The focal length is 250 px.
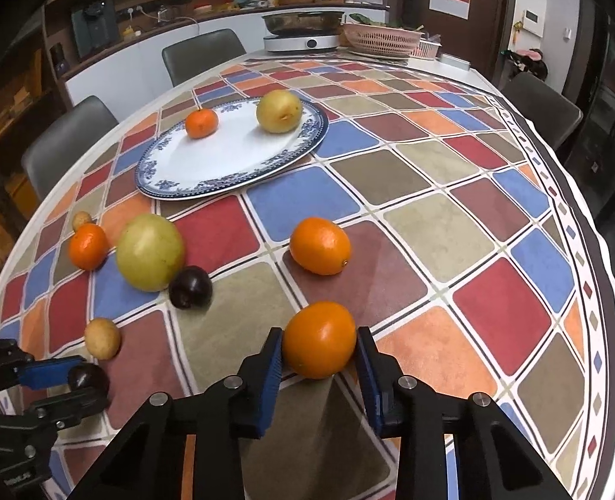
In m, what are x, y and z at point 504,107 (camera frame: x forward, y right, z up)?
(0.380, 0.439, 0.338)

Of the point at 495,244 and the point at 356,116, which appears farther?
the point at 356,116

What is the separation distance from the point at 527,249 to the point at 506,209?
0.045 meters

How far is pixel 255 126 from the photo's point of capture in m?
0.268

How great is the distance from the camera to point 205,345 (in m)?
0.126

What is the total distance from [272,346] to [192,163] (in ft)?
0.699

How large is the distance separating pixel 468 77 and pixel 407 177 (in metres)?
0.717

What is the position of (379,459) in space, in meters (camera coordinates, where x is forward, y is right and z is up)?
(0.086, 0.033, -0.098)

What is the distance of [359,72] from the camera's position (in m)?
0.426

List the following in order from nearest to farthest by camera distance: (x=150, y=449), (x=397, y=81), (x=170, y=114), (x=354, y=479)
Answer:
(x=150, y=449), (x=354, y=479), (x=170, y=114), (x=397, y=81)

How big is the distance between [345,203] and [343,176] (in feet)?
0.112

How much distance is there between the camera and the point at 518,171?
218 millimetres

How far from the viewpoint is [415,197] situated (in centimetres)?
18.6

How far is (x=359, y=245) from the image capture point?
161 mm

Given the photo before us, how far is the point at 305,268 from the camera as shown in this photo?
14.3 centimetres

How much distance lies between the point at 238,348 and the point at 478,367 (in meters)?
0.134

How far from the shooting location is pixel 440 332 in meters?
0.122

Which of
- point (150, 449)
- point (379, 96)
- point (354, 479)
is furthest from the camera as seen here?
point (379, 96)

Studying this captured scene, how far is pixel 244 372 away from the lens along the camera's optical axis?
0.083 m

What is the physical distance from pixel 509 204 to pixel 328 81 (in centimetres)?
35.9

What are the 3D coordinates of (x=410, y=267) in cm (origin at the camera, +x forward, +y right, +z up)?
(14.8, 6.3, -1.1)

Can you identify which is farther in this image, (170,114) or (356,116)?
(170,114)
